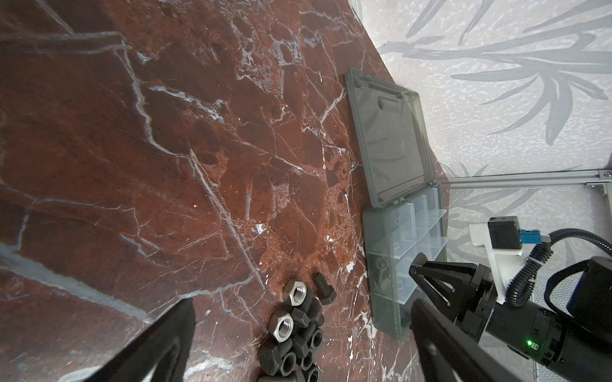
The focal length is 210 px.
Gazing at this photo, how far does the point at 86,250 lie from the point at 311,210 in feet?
0.651

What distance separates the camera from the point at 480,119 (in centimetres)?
54.3

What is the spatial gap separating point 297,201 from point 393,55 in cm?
38.9

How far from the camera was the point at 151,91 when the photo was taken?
15.5 centimetres

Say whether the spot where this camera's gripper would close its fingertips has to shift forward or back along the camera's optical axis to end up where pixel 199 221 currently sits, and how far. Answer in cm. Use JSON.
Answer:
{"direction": "forward", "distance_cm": 8.2}

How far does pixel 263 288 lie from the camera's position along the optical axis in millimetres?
218

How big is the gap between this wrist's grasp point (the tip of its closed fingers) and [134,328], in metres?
0.131

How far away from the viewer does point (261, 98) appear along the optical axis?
0.221 meters

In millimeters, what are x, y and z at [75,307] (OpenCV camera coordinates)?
(-136, 64, 126)

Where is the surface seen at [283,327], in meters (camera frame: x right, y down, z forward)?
(-0.024, 0.136, 0.228)

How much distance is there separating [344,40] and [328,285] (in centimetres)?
33.5

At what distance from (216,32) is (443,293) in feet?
1.358

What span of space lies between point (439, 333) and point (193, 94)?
0.688 ft

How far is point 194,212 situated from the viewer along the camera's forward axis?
17.4 centimetres

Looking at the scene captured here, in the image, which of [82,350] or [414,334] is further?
[82,350]

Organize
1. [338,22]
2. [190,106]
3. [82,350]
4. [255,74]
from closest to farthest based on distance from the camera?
[82,350] → [190,106] → [255,74] → [338,22]

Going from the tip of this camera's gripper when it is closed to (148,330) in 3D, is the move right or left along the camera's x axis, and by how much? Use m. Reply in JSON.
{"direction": "left", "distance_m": 0.054}

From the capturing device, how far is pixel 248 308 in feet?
0.673

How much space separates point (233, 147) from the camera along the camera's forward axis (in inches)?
7.83

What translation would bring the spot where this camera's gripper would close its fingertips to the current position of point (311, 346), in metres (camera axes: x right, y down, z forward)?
(0.008, 0.119, 0.155)

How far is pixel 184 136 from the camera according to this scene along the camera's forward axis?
0.170 metres

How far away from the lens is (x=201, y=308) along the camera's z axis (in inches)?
6.91

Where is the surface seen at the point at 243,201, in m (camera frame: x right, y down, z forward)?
(-0.059, 0.010, 0.205)

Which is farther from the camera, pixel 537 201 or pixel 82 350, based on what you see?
pixel 537 201

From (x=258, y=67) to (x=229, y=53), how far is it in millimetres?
31

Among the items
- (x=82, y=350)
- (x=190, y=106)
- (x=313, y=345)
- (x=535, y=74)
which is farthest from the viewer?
(x=535, y=74)

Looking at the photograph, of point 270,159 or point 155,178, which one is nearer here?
point 155,178
